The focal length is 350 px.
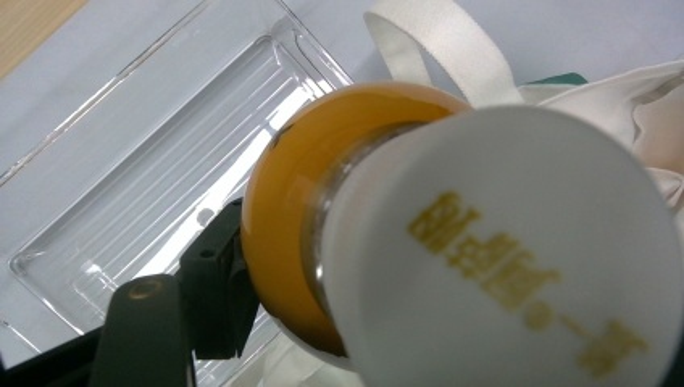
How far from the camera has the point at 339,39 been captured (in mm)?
261

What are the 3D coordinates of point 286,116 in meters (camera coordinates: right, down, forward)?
(-0.042, -0.057, 0.261)

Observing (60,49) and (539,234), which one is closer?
(539,234)

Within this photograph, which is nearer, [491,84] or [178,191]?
[491,84]

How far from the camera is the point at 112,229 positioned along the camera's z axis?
0.838 ft

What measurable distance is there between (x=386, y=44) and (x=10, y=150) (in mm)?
274

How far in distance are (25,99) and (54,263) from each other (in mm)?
119

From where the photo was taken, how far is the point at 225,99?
0.256m

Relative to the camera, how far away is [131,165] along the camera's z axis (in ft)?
0.831

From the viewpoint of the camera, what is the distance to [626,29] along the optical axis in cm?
27.9

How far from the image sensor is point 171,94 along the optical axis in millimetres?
252

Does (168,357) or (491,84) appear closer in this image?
(168,357)

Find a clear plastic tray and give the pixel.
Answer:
(160, 162)

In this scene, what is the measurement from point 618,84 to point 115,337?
25.4cm

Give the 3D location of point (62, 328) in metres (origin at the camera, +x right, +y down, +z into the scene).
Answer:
(-0.208, 0.100, 0.258)

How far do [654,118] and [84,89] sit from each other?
392mm

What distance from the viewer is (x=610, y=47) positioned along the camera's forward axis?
279 mm

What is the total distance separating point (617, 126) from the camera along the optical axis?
22.5cm
